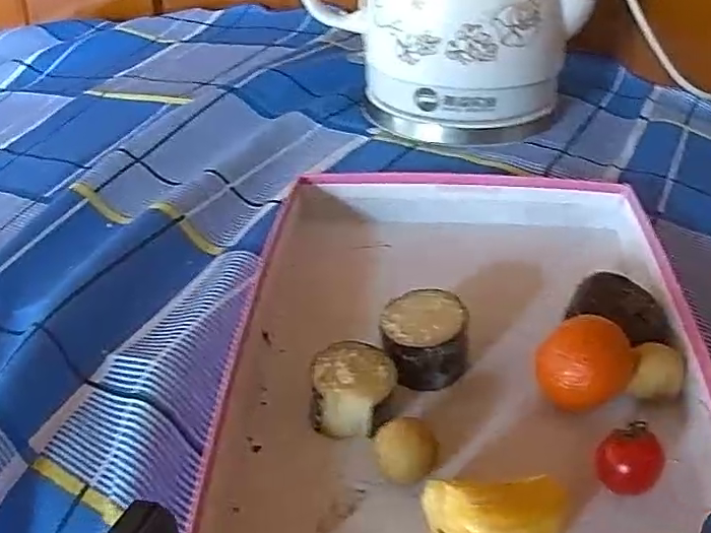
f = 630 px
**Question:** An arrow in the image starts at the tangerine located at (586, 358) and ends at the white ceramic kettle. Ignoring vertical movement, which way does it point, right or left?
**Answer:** Left.

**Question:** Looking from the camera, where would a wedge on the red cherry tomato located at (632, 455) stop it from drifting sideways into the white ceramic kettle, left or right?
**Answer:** Left.

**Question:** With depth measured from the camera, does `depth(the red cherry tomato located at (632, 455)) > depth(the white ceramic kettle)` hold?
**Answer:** No.

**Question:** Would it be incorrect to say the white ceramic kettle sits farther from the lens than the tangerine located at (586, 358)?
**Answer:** No.

